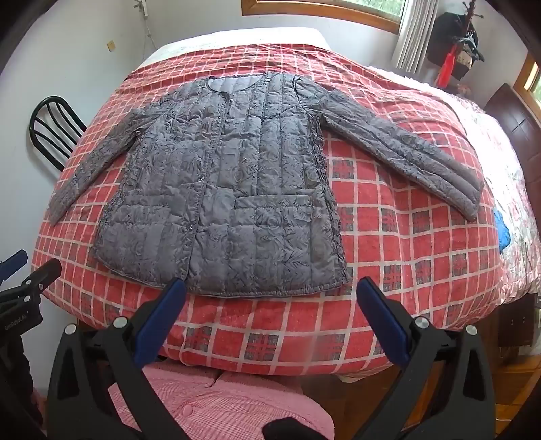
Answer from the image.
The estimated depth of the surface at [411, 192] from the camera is 14.0 in.
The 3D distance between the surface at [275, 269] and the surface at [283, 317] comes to 2.7 in.
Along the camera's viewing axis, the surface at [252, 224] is 11.9 in out.
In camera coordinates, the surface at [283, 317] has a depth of 10.4 in.
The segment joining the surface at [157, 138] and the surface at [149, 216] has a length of 7.9 in.
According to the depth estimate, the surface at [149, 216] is 12.4 in from the camera.
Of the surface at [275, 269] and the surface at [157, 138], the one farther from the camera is the surface at [157, 138].
